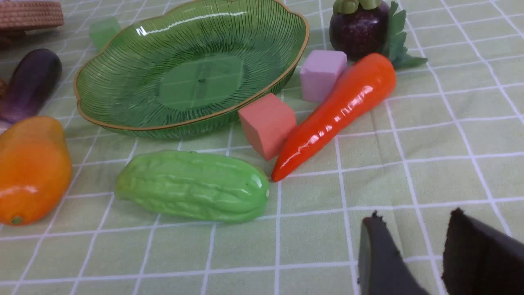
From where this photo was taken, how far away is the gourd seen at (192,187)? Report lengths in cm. ~25 cm.
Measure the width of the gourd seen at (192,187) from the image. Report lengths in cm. ~5 cm.
